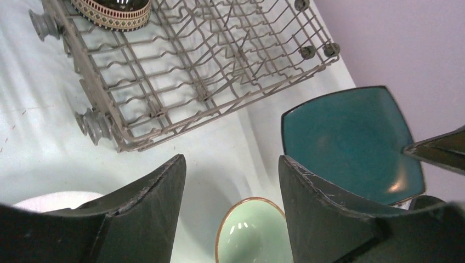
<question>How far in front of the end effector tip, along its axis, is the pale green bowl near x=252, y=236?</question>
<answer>Close to 17 millimeters.</answer>
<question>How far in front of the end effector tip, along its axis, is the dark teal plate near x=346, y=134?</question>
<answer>Close to 139 millimeters.</answer>
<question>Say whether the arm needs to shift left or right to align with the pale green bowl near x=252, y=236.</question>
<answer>The pale green bowl near x=252, y=236? right.</answer>
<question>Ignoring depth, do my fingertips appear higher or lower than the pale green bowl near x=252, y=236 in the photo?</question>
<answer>In the photo, the fingertips appear higher than the pale green bowl near x=252, y=236.</answer>
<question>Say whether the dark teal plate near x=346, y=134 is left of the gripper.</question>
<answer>nope</answer>
